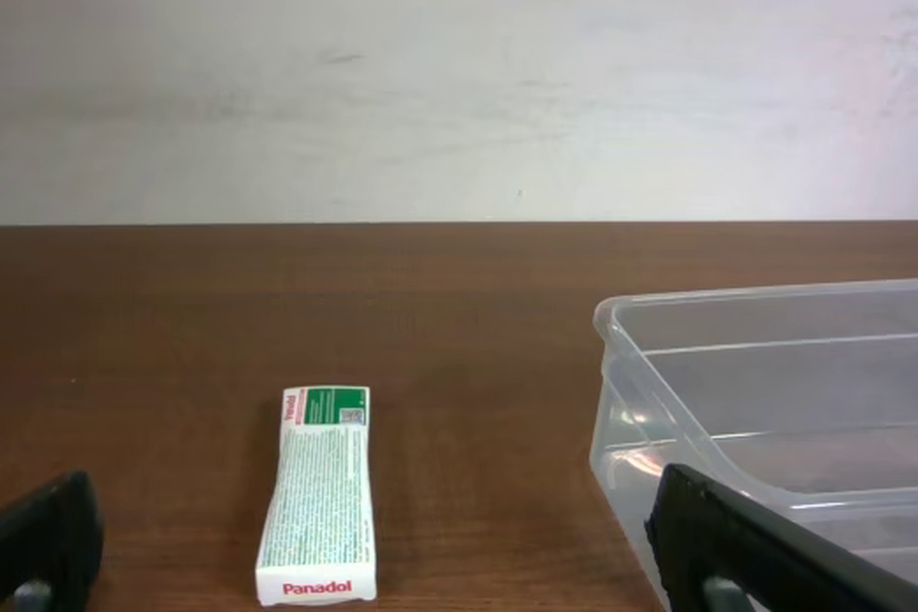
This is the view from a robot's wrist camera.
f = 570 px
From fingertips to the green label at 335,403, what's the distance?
229 mm
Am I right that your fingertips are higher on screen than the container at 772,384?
no
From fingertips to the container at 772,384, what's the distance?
319 mm
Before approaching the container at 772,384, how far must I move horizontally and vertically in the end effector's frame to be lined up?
right: 223 mm and down: 114 mm
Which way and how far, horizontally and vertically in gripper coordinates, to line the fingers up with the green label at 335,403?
left: 26 mm and down: 123 mm
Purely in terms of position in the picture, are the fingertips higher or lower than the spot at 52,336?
lower
